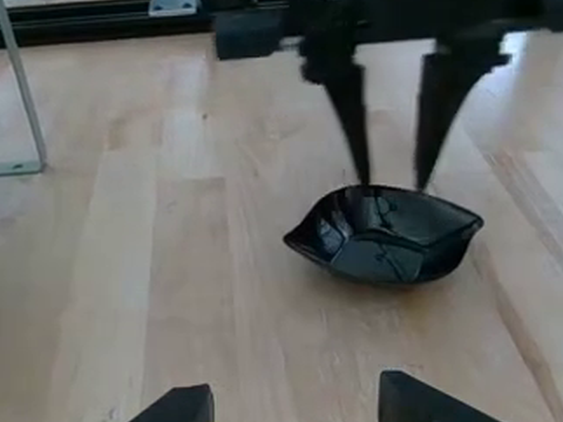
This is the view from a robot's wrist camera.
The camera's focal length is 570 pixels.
Question: How far back from the lens is the black mini plate @ <386, 236>? No need to be exact. Don't use digits.
Answer: Thirty centimetres

Question: length the black mini plate @ <386, 236> please
No need to be exact. Don't use digits.
Answer: Nine centimetres

